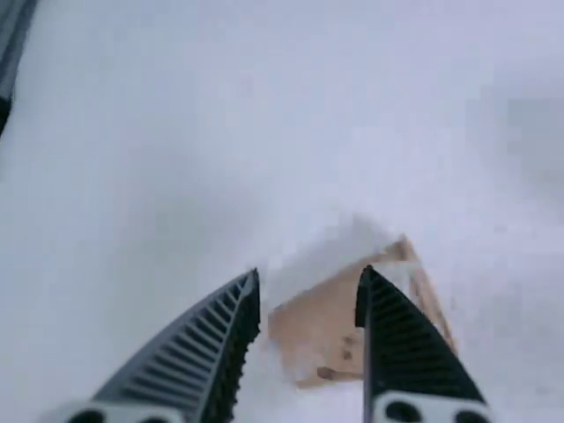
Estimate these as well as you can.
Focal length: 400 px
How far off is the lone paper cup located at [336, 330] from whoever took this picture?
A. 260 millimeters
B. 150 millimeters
A

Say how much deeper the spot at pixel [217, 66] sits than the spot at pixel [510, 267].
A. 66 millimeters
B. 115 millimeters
B

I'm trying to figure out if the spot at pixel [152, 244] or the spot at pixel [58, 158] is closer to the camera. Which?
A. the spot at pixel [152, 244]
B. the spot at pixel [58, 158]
A

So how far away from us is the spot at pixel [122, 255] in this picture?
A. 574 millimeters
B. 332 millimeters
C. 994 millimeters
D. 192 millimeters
B

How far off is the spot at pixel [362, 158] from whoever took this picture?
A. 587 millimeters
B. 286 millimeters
B

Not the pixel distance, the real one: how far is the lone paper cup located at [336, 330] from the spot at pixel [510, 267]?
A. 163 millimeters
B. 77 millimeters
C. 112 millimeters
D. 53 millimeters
C

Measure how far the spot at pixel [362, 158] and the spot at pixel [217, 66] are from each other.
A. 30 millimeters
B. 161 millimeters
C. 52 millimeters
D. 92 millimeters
B

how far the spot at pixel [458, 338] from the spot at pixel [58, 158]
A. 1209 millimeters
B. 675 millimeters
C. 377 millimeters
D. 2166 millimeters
C

